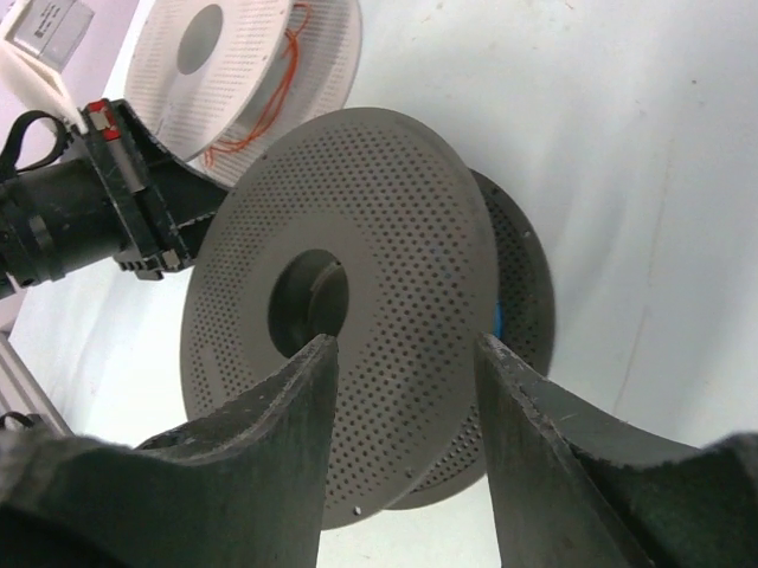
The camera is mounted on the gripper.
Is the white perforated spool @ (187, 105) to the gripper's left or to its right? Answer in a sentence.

The answer is left.

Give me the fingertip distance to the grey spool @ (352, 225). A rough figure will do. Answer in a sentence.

It measures 100 mm.

